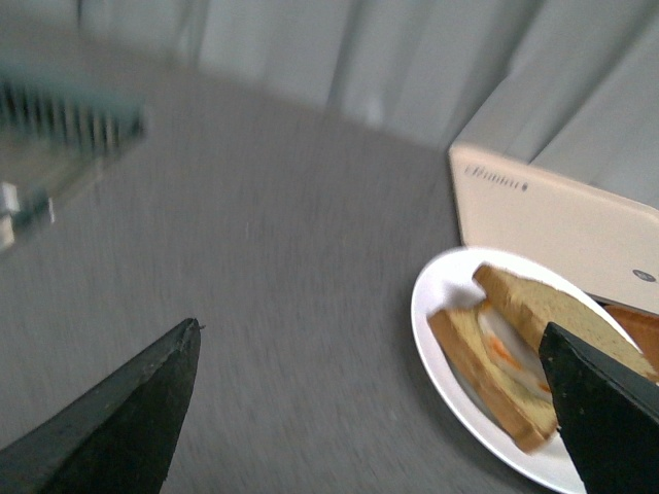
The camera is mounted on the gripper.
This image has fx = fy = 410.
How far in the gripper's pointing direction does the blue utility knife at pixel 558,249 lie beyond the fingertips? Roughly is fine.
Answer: Blue utility knife not found
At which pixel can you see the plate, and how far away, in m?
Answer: 425,325, 0.33 m
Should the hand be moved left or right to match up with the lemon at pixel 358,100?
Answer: Lemon not found
